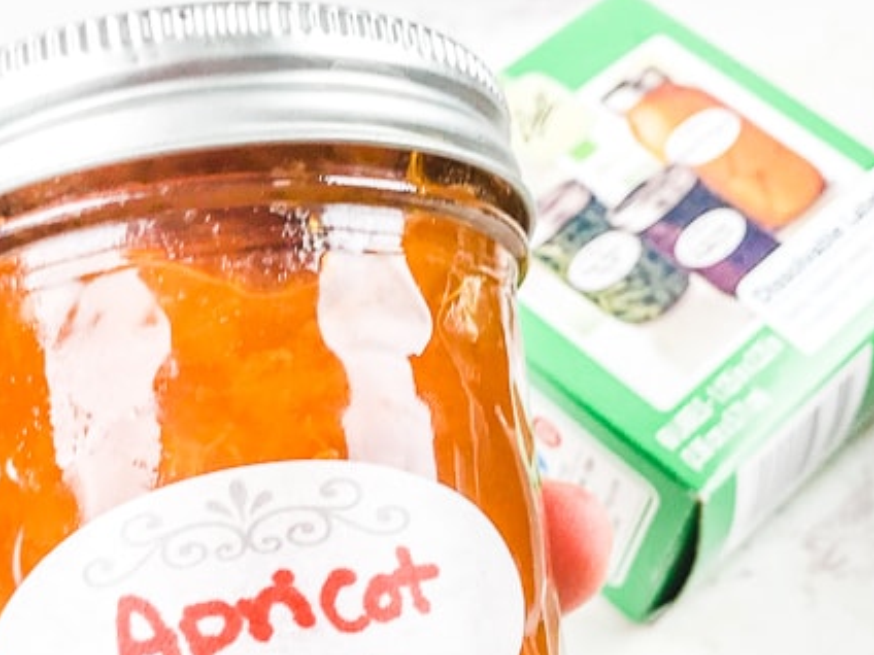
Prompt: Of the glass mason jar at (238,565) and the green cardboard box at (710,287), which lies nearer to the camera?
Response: the glass mason jar

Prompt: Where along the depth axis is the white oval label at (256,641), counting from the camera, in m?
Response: around 0.233 m

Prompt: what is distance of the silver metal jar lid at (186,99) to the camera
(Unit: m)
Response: around 0.245 m

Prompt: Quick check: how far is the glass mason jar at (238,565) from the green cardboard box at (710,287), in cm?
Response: around 11.0 cm

